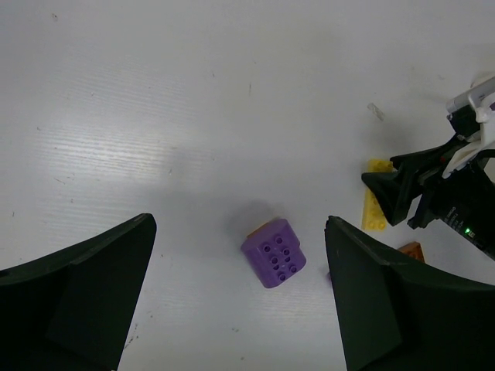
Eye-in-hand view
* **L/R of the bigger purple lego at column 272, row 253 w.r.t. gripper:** Right
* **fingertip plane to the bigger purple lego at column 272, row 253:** 73 millimeters
